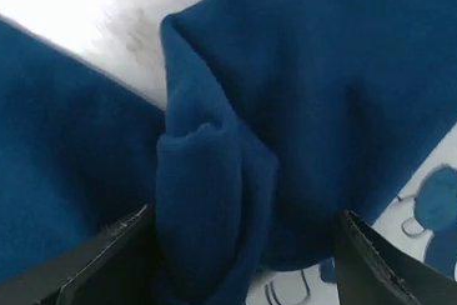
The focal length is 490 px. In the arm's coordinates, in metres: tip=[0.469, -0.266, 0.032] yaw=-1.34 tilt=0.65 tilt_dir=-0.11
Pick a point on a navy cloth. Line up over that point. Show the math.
Navy cloth: pixel (320, 76)
Going straight down, the gripper lands at: (244, 216)
Offset right in the image: about 0.023 m
Offset up in the image: about 0.042 m
Image right, in the arm's axes = (cos(yaw), sin(yaw)) = (cos(-1.34), sin(-1.34)) = (0.229, -0.973)
Image up, in the arm's axes = (-sin(yaw), cos(yaw)) = (0.973, 0.229)
Move = offset right * image right + offset up * image up = 0.023 * (0.229, -0.973) + 0.042 * (0.973, 0.229) = (0.046, -0.013) m
Target = tip + move = (0.469, -0.266) + (0.046, -0.013) = (0.515, -0.279) m
Distance to move = sqrt(0.046^2 + (-0.013)^2) = 0.048 m
Lined up to begin with (within 0.02 m)? 0.048 >= 0.02, so no
